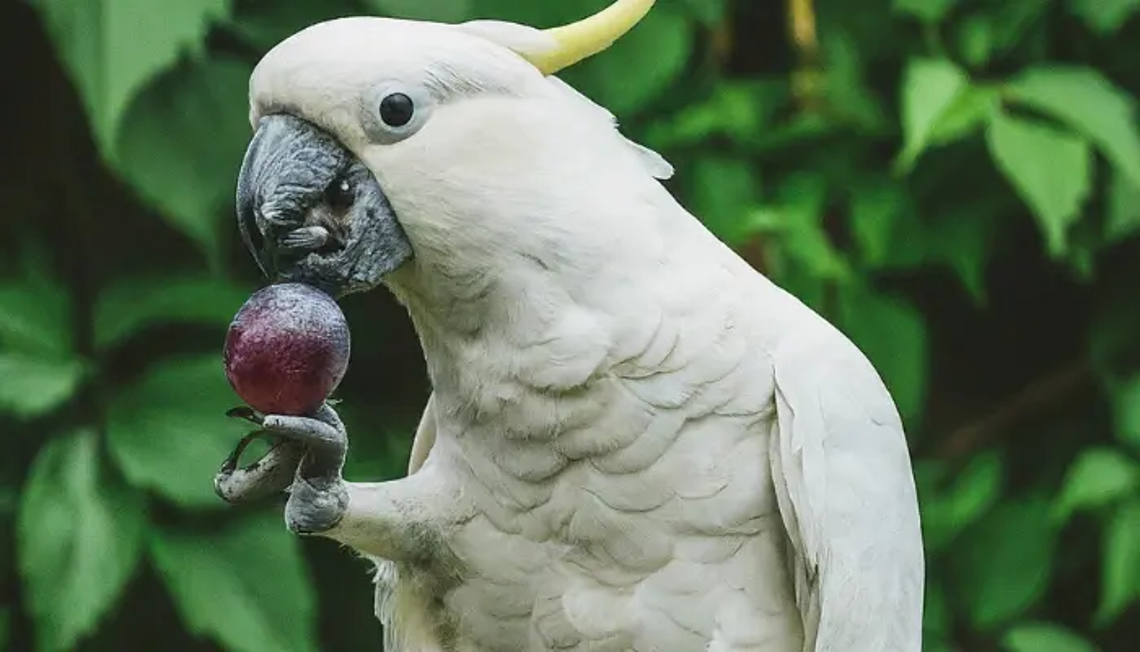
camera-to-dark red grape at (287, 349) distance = 17.9 in
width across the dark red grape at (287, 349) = 1.0 in
